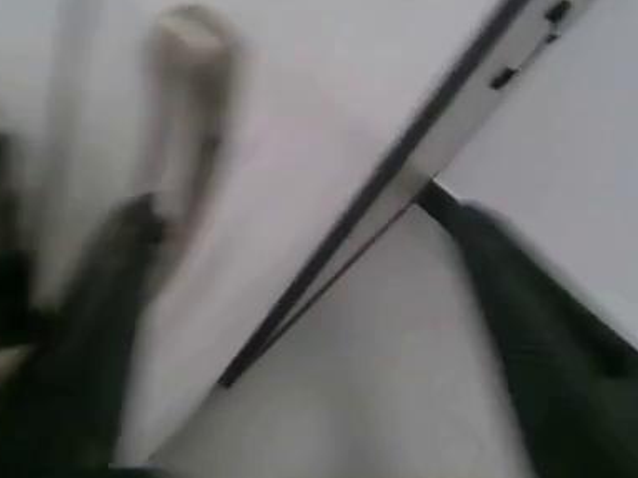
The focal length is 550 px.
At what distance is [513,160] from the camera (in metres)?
0.95

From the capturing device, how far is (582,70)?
0.85 m

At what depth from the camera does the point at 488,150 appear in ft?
3.12

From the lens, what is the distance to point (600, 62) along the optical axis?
82.8 cm

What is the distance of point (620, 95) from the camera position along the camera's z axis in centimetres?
85.0

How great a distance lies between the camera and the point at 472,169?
0.97 meters
